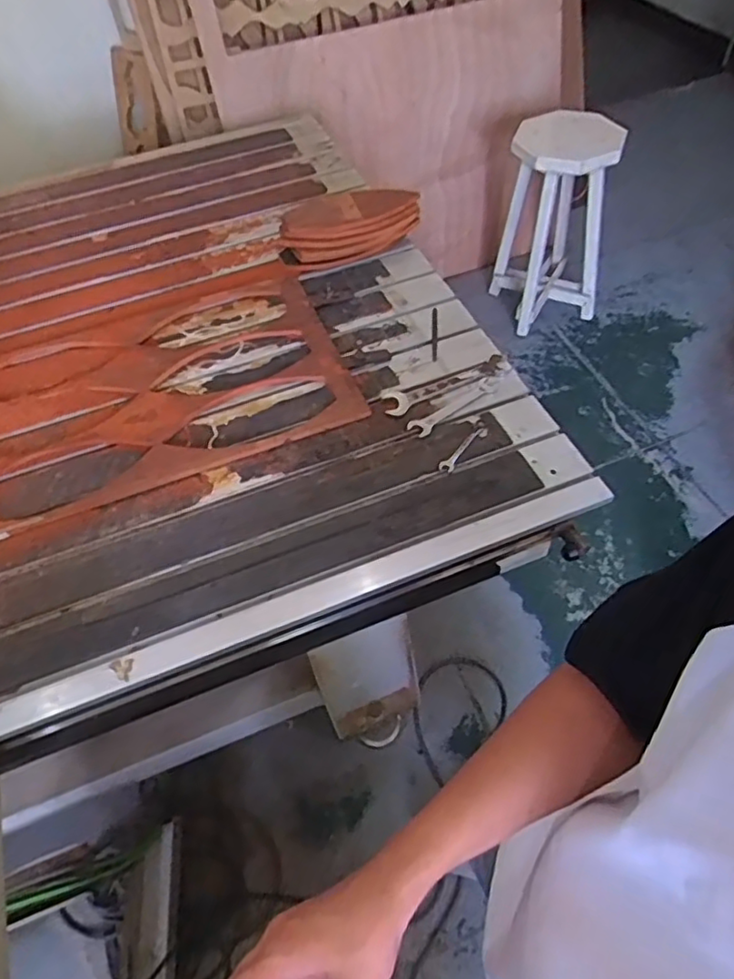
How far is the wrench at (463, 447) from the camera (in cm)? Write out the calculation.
Edge pixels: (485, 425), (440, 471)
True span parallel to the image plane ≈ 10.9 cm
Apparent span = sqrt((485 - 440)^2 + (471 - 425)^2) = 64 px
Focal length ≈ 630 px
Distance = focal length * true span / apparent span = 630 * 10.9 / 64 = 107.3 cm
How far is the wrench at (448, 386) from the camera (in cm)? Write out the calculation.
Edge pixels: (378, 400), (506, 360)
True span parallel to the image plane ≈ 24.8 cm
Apparent span = sqrt((506 - 378)^2 + (400 - 360)^2) = 134 px
Distance = focal length * true span / apparent span = 630 * 24.8 / 134 = 116.6 cm
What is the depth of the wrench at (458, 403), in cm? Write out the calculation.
Edge pixels: (408, 430), (497, 377)
True span parallel to the image plane ≈ 18.5 cm
Apparent span = sqrt((497 - 408)^2 + (430 - 377)^2) = 104 px
Distance = focal length * true span / apparent span = 630 * 18.5 / 104 = 112.1 cm
